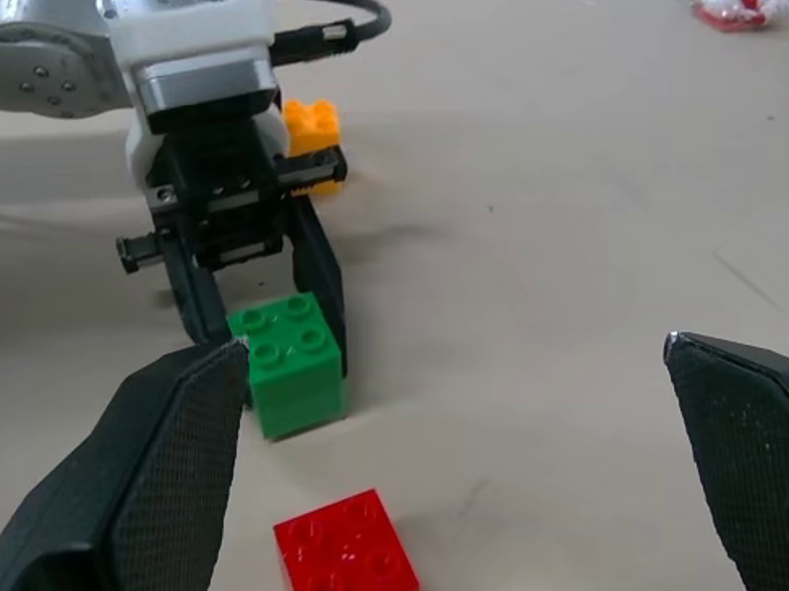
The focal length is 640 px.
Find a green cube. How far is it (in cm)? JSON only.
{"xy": [295, 352], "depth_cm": 21.1}
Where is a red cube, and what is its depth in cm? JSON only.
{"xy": [349, 573], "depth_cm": 15.7}
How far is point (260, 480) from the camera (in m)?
0.216
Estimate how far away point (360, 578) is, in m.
0.156
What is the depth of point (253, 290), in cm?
28.9
